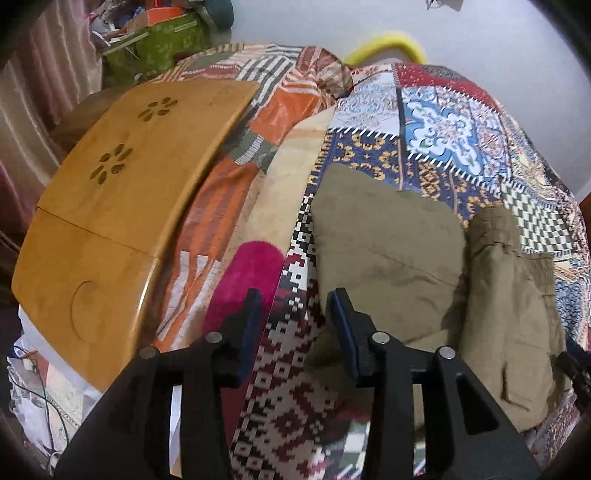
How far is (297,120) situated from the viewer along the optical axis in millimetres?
440

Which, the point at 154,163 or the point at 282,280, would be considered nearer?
the point at 282,280

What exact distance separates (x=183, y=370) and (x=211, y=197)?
236mm

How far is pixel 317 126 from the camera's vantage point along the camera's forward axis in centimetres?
29.1

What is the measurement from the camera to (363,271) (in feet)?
0.425

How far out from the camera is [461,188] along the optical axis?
0.212m

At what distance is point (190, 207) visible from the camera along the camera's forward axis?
0.241m

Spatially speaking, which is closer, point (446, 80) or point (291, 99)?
point (446, 80)

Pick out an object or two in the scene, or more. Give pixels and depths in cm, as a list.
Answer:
- pants (392, 255): 13.1 cm
- wooden lap table (122, 192): 20.9 cm
- bedspread (288, 399): 11.3 cm

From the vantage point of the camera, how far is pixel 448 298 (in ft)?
0.384

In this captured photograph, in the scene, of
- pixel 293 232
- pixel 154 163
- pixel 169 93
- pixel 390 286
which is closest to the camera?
pixel 390 286

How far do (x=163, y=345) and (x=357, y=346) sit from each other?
21.2 cm

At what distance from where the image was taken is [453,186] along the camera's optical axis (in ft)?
0.695

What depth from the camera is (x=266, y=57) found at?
1.487 feet

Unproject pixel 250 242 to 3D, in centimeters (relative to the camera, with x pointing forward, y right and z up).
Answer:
(18.2, -3.7, -0.3)

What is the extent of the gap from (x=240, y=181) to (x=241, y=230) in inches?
3.26

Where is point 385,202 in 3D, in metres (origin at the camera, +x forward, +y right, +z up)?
(0.153, 0.063, 0.026)
